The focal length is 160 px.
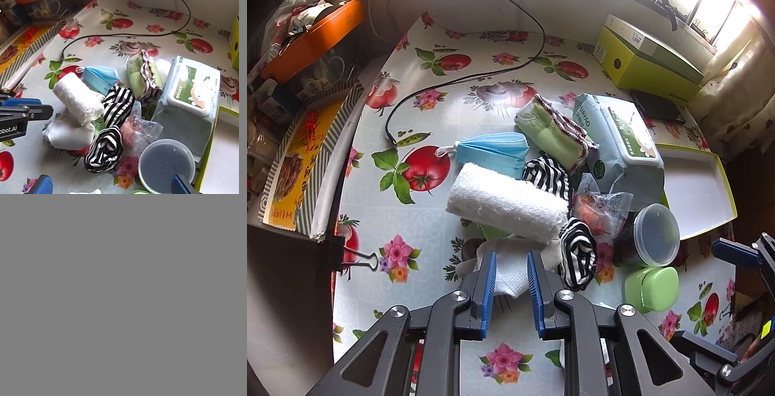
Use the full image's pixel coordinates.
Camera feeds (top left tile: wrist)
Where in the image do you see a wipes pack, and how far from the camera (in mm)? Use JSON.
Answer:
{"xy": [190, 94], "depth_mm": 220}

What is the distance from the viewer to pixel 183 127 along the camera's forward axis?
0.214 metres

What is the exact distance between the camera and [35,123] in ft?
1.004

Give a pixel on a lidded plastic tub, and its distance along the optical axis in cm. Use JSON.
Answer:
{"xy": [167, 166], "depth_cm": 17.5}

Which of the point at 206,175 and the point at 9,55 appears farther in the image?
the point at 9,55

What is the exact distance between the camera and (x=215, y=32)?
43.9 centimetres

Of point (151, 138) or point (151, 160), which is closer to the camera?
point (151, 160)

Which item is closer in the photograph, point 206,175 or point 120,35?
point 206,175

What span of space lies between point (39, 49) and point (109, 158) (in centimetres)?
44.7

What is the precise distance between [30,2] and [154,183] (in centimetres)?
74.8

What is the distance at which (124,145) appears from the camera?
0.770 feet

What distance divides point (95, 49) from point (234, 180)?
42.4cm

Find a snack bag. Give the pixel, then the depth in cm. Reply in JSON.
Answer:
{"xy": [139, 131], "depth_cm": 22.8}

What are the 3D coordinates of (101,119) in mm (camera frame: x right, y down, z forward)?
(-29, 37, 270)

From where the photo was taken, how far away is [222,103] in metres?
0.282

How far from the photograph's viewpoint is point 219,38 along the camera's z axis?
42.3cm

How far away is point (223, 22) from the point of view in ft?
1.383

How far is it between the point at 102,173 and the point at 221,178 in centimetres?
19.5

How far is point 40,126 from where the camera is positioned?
299 mm

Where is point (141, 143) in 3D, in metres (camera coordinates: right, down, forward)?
(0.032, 0.065, 0.220)
